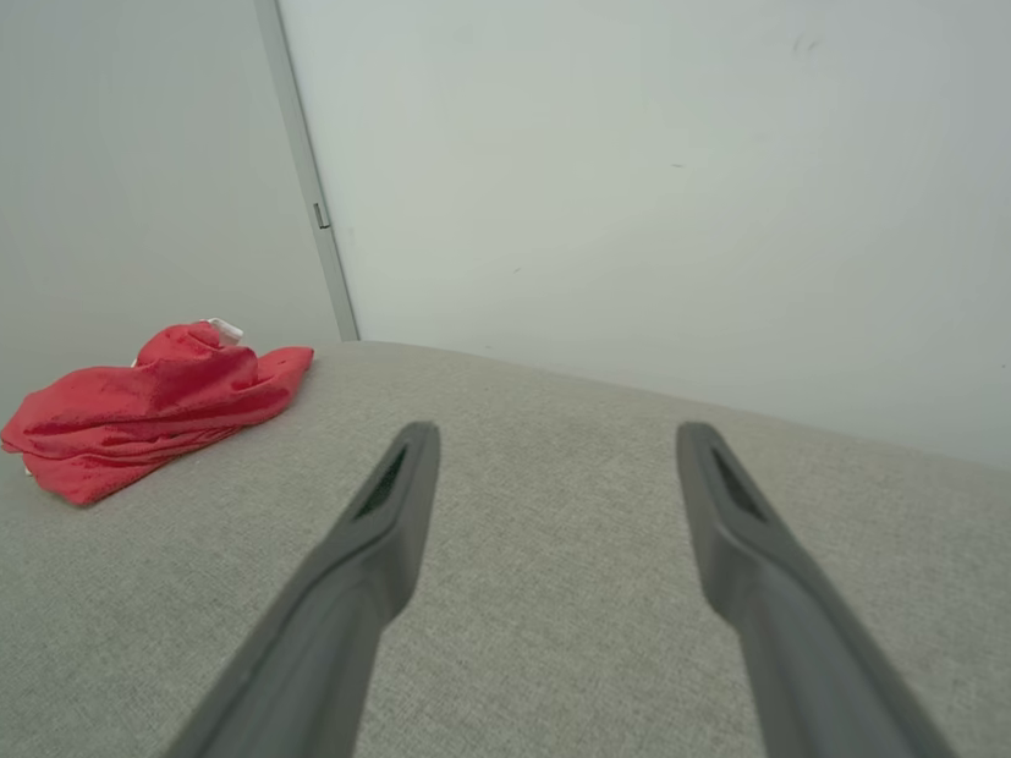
Q: Depth reading at the garment? A rough figure will do.
A: 40 centimetres
Q: The garment — how wide is it in reality? A rough figure will do.
A: 7 centimetres
